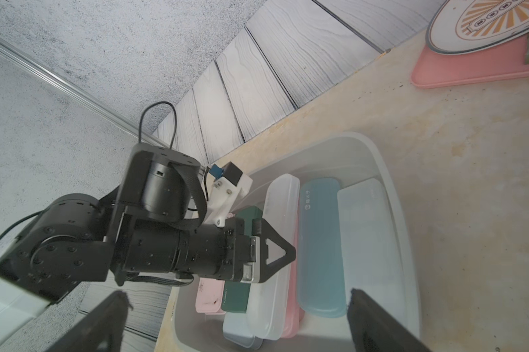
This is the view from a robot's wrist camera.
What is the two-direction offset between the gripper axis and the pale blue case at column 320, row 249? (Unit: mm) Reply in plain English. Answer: To center the pale blue case at column 320, row 249 on the tool axis, the gripper moves 127 mm to the right and 183 mm down.
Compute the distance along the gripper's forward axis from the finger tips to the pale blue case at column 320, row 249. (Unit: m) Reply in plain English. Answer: The remaining forward travel before the fingers are even with the pale blue case at column 320, row 249 is 0.202 m.
